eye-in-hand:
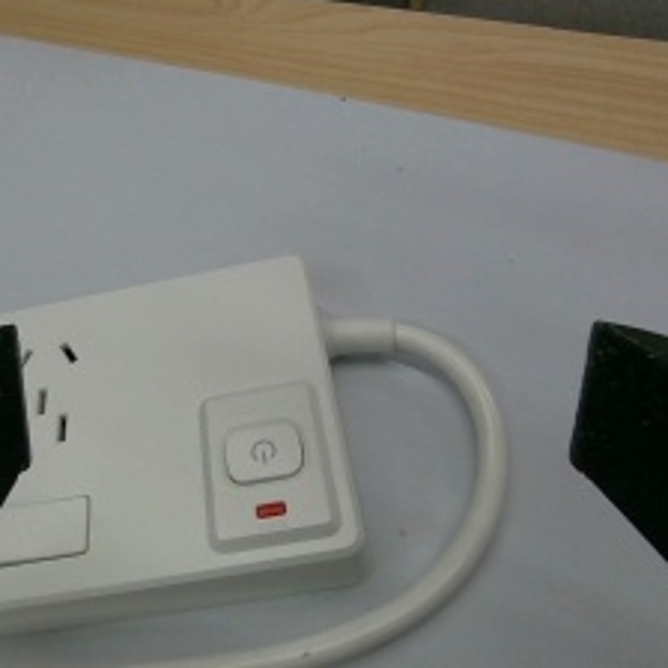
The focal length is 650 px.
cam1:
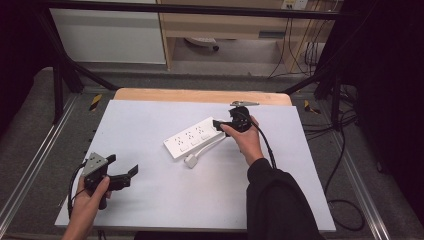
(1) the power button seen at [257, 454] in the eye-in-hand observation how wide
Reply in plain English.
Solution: Roughly 0.013 m.
